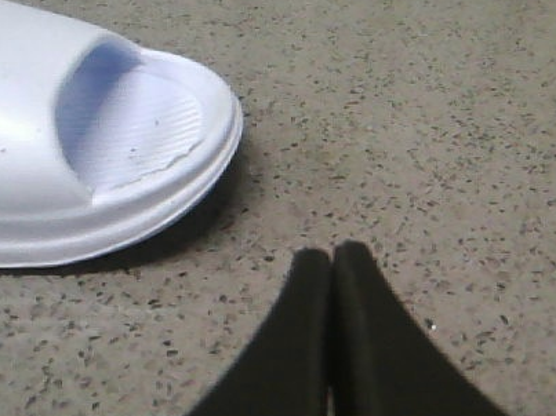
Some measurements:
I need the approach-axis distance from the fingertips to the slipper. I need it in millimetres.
The gripper's remaining advance to be level with the slipper is 64 mm.
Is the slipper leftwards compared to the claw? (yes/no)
Yes.
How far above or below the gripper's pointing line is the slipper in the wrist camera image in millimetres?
In the wrist view, the vertical jog that puts the tool tip in line with the slipper is 3 mm up.
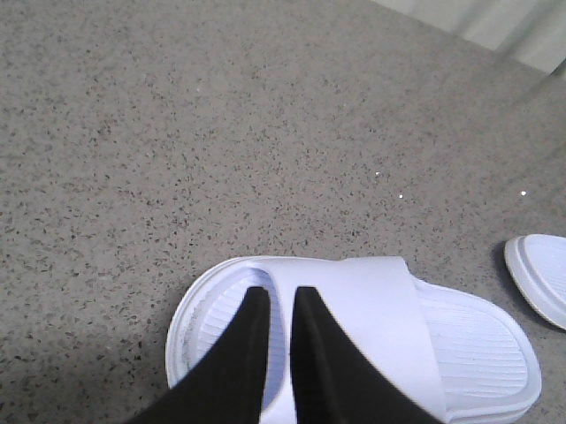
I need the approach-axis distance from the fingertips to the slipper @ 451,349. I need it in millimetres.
The gripper's remaining advance to be level with the slipper @ 451,349 is 105 mm.
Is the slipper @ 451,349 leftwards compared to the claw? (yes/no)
No.
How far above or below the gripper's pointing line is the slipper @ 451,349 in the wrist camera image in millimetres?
In the wrist view, the vertical jog that puts the tool tip in line with the slipper @ 451,349 is 99 mm down.
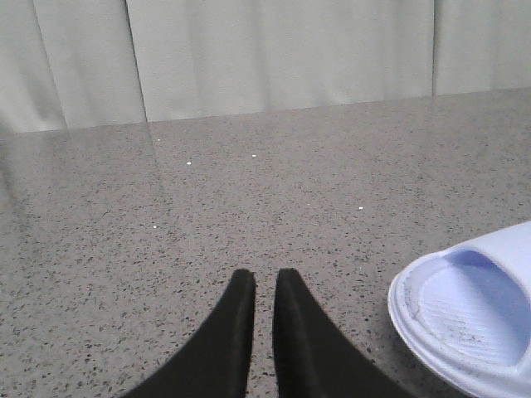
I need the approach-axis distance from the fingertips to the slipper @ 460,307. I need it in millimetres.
The gripper's remaining advance to be level with the slipper @ 460,307 is 60 mm.
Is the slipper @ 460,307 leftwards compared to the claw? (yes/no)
No.
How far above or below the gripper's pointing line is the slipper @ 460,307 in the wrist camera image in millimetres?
In the wrist view, the vertical jog that puts the tool tip in line with the slipper @ 460,307 is 49 mm down.
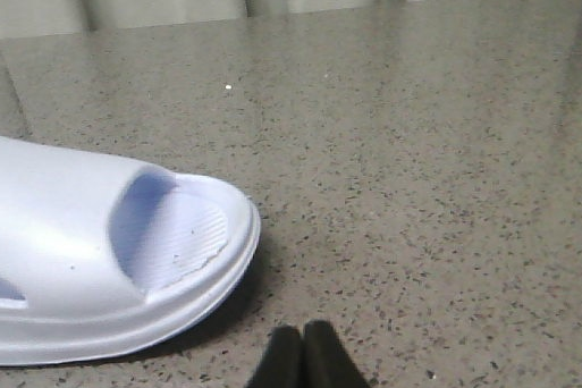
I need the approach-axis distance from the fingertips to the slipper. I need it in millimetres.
The gripper's remaining advance to be level with the slipper is 66 mm.
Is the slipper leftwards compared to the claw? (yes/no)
Yes.
